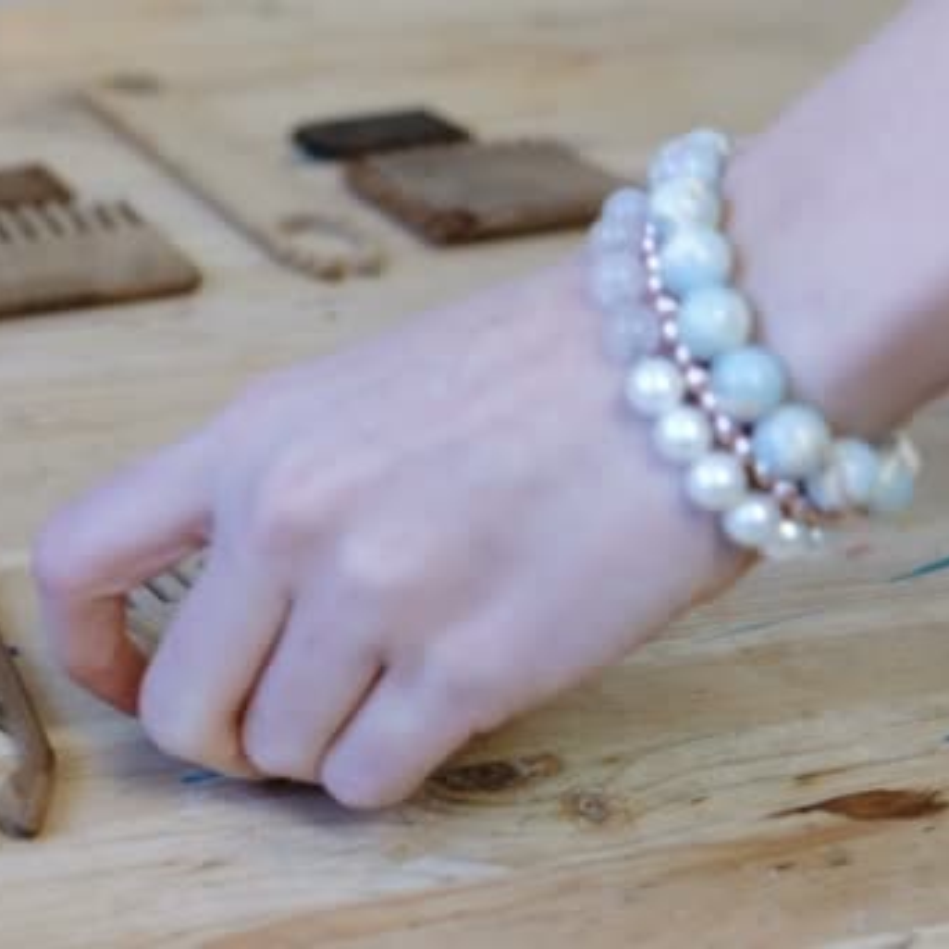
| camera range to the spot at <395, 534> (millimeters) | 478 |
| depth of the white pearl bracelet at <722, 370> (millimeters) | 467 |
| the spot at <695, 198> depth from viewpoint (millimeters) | 483 |
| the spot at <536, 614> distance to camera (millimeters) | 479 |
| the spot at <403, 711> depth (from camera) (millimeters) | 492 |
